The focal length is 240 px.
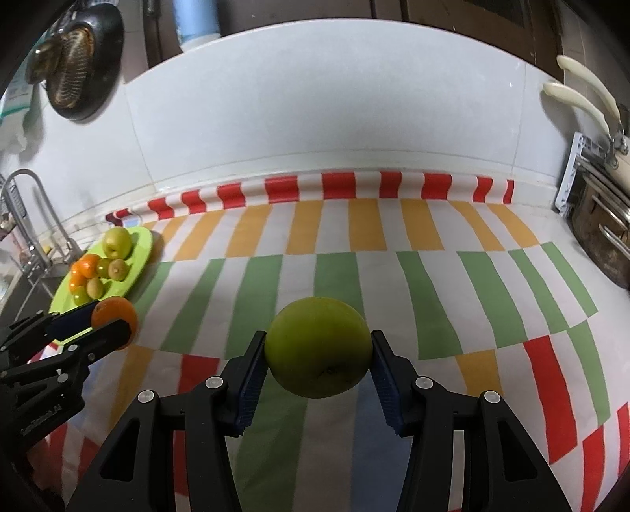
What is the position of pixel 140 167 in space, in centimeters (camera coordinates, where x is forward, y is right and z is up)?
(29.4, -29.4, 17.1)

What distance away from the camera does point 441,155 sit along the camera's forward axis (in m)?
0.28

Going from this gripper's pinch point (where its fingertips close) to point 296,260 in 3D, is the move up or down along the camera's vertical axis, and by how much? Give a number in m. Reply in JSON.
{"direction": "up", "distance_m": 0.047}

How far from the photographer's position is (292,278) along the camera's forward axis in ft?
0.71

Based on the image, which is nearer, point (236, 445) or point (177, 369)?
point (236, 445)

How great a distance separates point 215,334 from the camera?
0.588ft

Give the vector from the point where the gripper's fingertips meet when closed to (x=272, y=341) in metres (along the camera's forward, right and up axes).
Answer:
(-0.030, -0.021, 0.007)

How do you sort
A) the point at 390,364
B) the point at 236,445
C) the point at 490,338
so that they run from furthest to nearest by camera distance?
the point at 490,338 → the point at 236,445 → the point at 390,364

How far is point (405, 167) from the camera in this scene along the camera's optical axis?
0.29m

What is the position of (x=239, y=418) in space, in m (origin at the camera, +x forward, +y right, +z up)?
(0.063, -0.025, -0.046)

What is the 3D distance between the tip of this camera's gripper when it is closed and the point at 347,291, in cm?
7.8

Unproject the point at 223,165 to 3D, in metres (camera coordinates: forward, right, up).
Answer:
(0.305, -0.136, 0.152)

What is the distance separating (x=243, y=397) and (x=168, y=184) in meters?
0.38

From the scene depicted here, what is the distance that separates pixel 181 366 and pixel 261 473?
102 mm

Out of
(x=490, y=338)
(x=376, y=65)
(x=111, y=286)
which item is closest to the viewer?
(x=490, y=338)

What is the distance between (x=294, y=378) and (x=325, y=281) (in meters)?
0.12

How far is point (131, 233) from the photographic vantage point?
29.0 cm

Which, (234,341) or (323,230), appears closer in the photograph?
(234,341)

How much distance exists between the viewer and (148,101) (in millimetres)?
219

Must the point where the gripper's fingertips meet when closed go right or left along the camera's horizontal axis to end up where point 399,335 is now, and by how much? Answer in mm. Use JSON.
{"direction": "right", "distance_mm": 58}

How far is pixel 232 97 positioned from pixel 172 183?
6.68 inches

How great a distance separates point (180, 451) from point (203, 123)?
0.36 meters

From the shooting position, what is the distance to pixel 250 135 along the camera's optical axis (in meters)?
0.28

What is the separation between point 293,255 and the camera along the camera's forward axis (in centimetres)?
24.0

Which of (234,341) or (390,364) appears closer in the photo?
(390,364)

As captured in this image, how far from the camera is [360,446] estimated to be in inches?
4.49

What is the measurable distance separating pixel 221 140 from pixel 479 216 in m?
0.36
